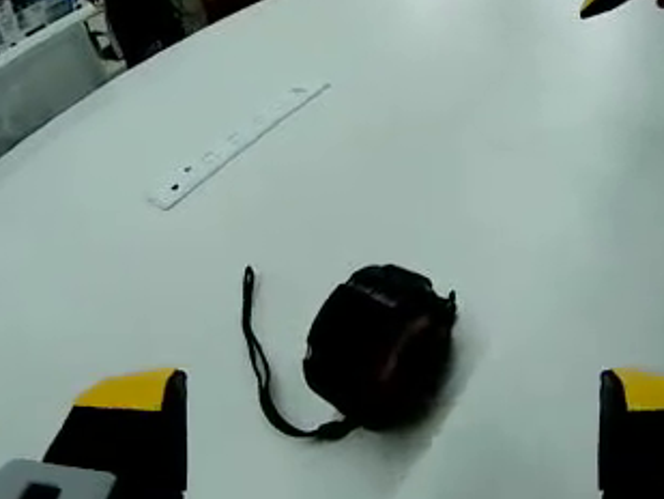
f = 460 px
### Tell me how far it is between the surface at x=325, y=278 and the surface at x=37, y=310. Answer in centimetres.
33.5 centimetres

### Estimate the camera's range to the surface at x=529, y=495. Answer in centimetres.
21.1 centimetres

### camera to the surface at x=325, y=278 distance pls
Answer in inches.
14.5 inches

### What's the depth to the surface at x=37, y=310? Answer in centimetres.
42.7 centimetres

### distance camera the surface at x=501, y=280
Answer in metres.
0.320 metres

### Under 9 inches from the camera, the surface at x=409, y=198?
no

